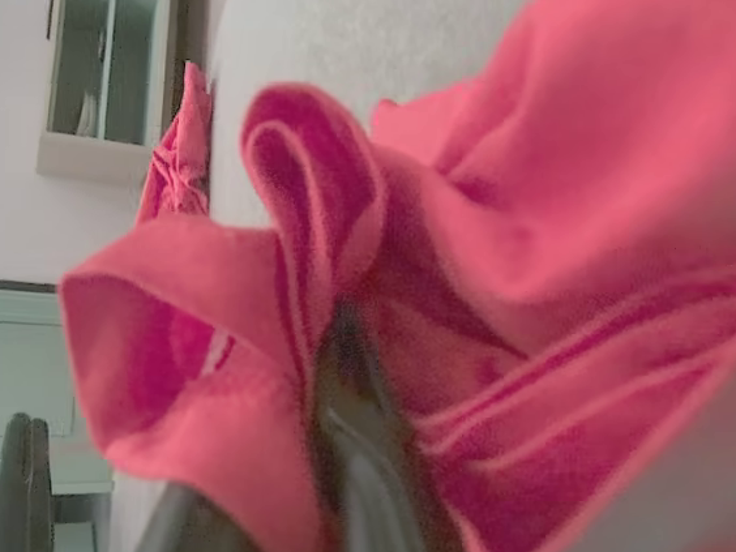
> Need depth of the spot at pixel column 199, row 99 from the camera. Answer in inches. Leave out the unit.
21
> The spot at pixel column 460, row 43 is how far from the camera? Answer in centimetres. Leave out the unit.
20
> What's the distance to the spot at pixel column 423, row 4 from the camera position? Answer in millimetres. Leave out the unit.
225
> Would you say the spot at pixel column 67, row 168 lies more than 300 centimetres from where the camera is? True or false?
false
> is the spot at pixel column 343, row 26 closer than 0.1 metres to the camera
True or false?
false
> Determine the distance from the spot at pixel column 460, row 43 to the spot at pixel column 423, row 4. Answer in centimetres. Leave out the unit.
3
